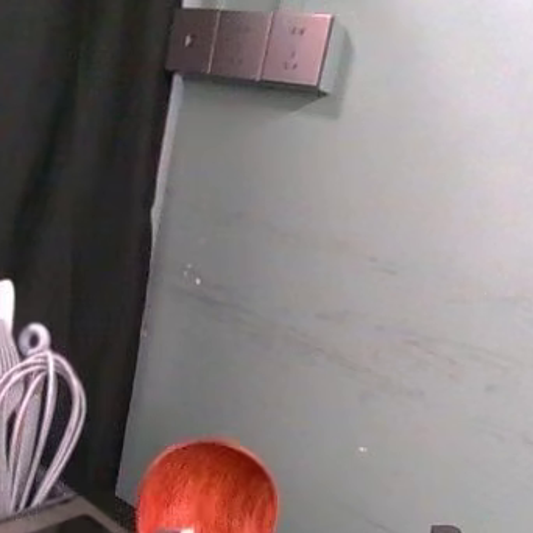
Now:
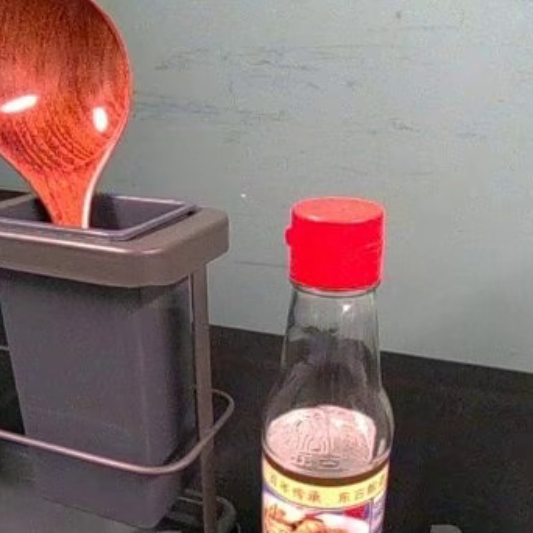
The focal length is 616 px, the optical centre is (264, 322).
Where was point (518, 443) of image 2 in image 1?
out of view
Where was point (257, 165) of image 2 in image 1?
[382, 429]
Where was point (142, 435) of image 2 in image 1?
out of view
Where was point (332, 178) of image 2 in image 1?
[451, 465]
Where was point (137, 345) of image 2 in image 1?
out of view
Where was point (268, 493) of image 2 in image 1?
out of view
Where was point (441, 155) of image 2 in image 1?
out of view
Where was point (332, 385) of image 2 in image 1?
out of view
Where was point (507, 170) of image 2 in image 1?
out of view
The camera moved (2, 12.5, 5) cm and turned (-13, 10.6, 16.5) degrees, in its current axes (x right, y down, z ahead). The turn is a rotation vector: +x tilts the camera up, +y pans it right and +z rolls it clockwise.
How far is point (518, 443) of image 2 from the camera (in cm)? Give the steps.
Same point in image 1: out of view, so can't triangulate
Estimated depth ≈ 36.4 cm
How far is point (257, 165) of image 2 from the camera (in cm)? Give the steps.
Same point in image 1: (382, 429)
Lens distortion: small
Corrected for the turn = (382, 429) rotated by (13, -10.6, -16.5) degrees = (272, 268)
Parallax in y = 268 - 165 = 103 px
Pixels from centre = 268 - 322 = -54 px
Depth = (focal length * move down - pixels from centre * move ahead) / parallax = (616 * 12.5 - (-54) * 5) / 103 = (7700 - (-270)) / 103 = 7970 / 103 = 77.4 cm
